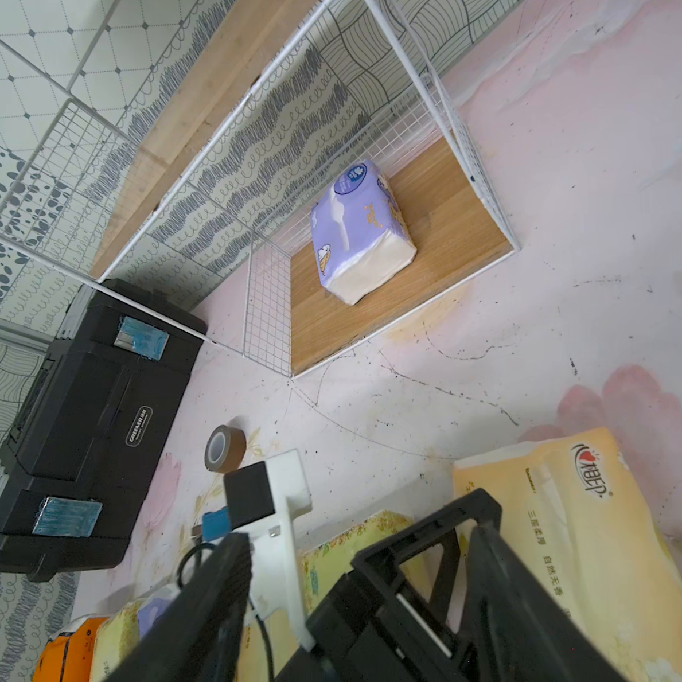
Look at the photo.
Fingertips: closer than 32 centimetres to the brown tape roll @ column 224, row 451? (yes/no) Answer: no
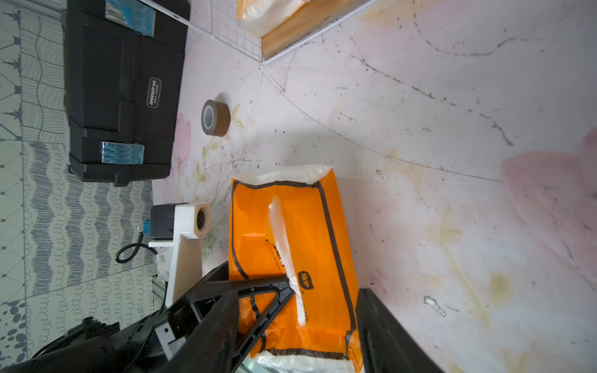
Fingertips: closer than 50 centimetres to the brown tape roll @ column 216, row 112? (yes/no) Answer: yes
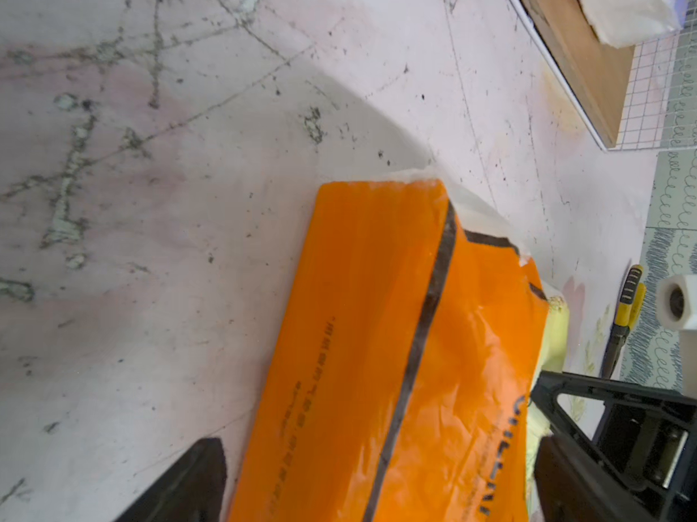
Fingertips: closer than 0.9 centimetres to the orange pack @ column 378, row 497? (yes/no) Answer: no
